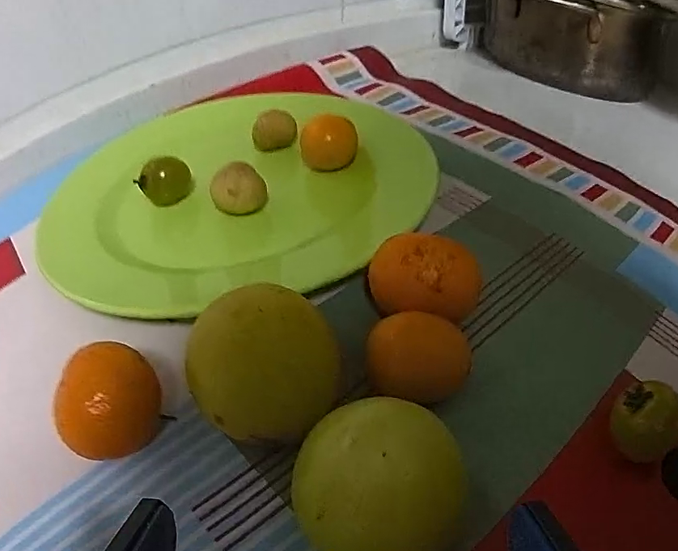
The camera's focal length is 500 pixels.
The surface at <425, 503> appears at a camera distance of 10.6 cm.
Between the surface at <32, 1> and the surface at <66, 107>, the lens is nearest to the surface at <32, 1>.
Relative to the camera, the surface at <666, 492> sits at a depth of 13.5 cm.
